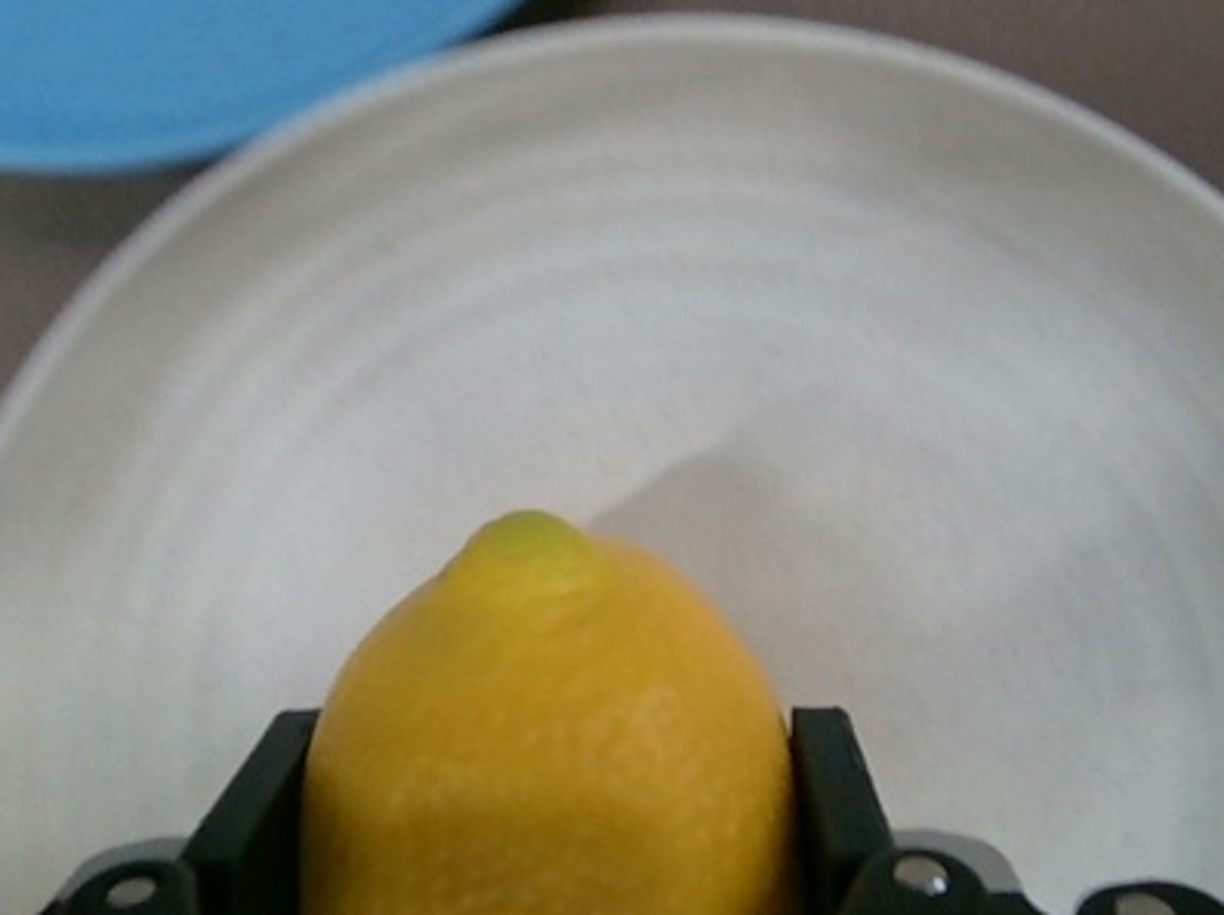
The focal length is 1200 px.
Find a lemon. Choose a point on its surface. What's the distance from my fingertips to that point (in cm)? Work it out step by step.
Where the fingertips would meet: at (561, 759), depth ≈ 16.4 cm
Lemon: at (553, 805), depth ≈ 12.2 cm
Forward = object depth - fingertip depth = 12.2 - 16.4 = -4.2 cm
Right of the fingertips ≈ 0.2 cm
Down from the fingertips ≈ -1.0 cm
Total distance = √(forward² + right² + down²) = √((-4.2)² + 0.2² + (-1.0)²) = 4.3 cm
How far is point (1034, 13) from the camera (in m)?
0.18
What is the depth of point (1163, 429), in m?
0.17
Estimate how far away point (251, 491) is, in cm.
18.5
